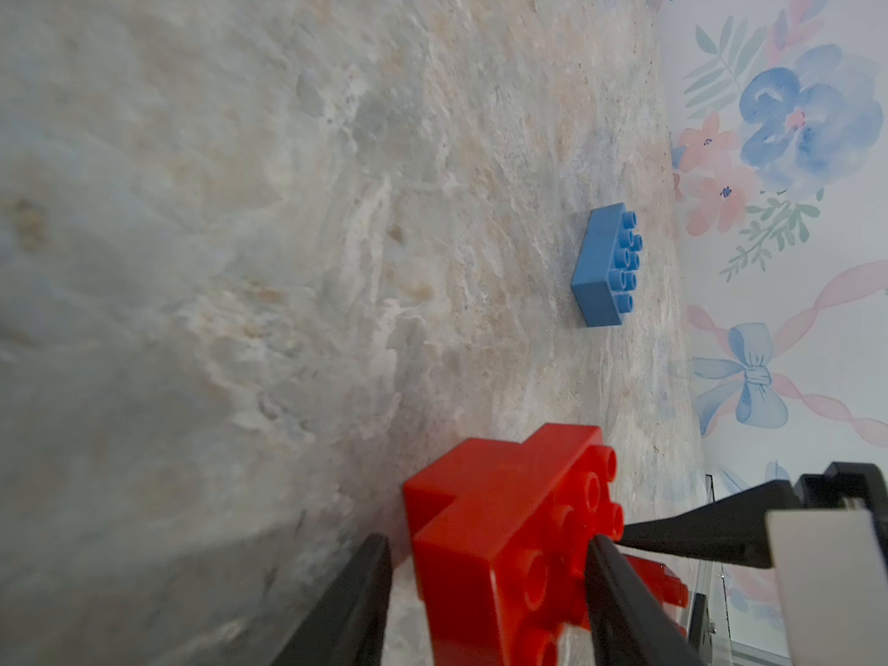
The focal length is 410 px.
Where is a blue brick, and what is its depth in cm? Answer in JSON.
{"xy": [604, 282], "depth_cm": 20.4}
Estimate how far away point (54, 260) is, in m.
0.057
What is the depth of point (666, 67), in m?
0.523
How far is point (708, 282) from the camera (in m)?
0.548
